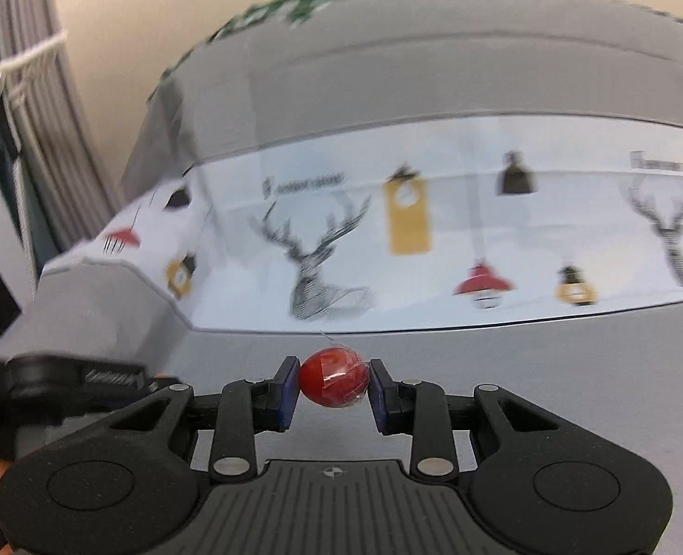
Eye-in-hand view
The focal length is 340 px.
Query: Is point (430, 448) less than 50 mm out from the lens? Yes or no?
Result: no
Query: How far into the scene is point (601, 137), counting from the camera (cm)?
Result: 38.8 cm
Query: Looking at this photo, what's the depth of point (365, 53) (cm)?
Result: 44.3 cm
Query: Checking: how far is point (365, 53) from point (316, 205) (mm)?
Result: 254 mm
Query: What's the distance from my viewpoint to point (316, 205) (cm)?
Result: 52.9 cm
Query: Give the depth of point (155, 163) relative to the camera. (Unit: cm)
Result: 64.4 cm
